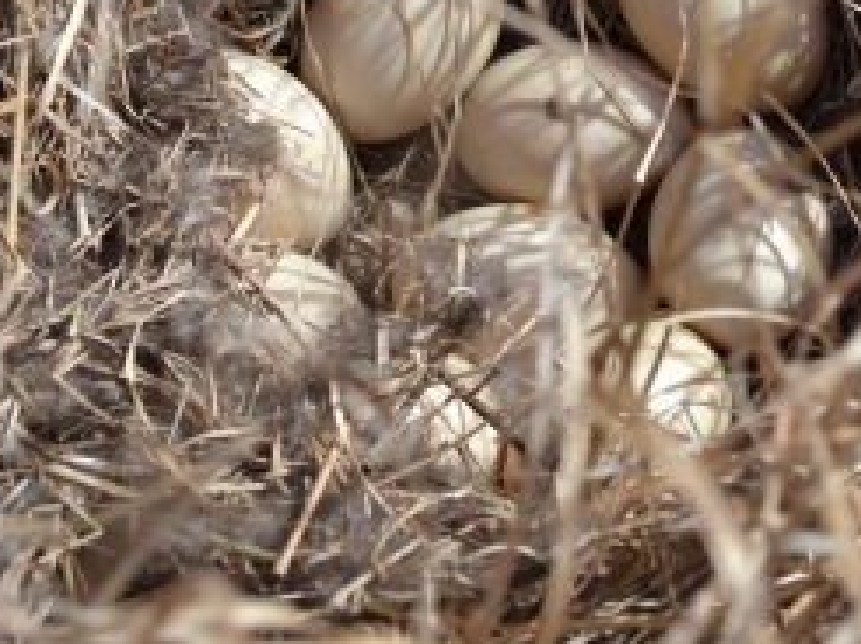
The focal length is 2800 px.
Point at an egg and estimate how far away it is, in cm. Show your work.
Pixel: (516, 274)
Opposite edges: (390, 274), (638, 274)
Span in the image = 638 - 390 = 248 px
Physical span ≈ 5.5 cm
Depth = focal length × physical span / span in the image = 2800 × 5.5 / 248 = 62.1 cm
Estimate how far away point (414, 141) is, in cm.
66.0
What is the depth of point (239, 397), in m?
0.601
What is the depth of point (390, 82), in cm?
63.4
